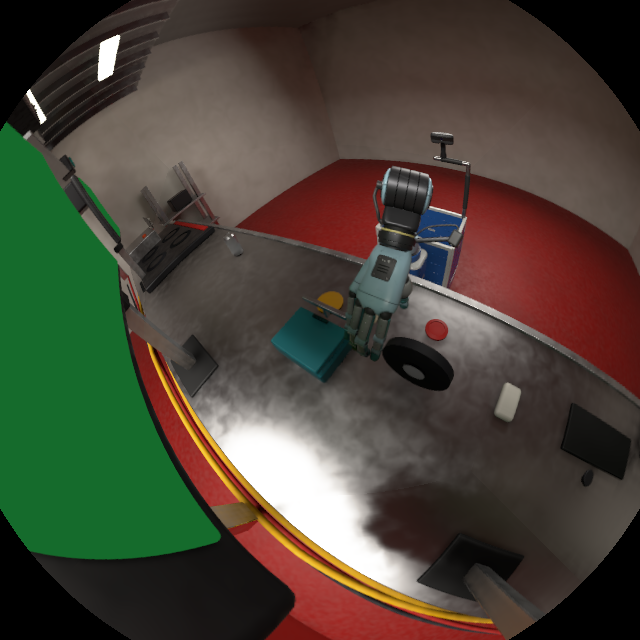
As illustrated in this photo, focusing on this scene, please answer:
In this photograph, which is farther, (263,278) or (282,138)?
(282,138)

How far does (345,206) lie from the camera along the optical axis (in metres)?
3.06

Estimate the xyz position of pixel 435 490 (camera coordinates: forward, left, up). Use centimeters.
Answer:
(40.2, -29.6, -43.7)

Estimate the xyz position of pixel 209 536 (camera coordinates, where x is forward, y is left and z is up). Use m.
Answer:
(0.066, 0.057, -0.111)

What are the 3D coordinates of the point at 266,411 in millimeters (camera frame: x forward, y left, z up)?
(658, 170, -291)

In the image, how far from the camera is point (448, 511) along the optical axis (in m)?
0.35

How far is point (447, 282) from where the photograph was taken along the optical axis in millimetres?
1371

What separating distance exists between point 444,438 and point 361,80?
573.5cm

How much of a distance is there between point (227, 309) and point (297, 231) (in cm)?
229.4

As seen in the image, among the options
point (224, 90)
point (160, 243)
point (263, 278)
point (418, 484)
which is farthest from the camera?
point (224, 90)

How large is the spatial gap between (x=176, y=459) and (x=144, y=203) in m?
3.77

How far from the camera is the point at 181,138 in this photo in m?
2.16

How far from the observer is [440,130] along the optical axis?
9.107ft

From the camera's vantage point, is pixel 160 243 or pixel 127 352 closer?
pixel 127 352

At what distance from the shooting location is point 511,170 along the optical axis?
7.870 ft

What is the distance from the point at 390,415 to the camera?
0.56 meters

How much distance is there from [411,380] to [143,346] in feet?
11.21

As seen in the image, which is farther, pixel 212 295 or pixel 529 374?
pixel 212 295

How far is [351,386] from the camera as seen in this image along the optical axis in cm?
64.0

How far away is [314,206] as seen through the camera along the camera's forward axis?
130.28 inches

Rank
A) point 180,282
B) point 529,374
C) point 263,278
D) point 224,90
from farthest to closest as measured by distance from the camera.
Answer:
point 224,90 > point 180,282 > point 263,278 > point 529,374

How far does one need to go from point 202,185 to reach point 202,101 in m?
1.56

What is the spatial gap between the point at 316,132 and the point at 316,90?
1.18 m
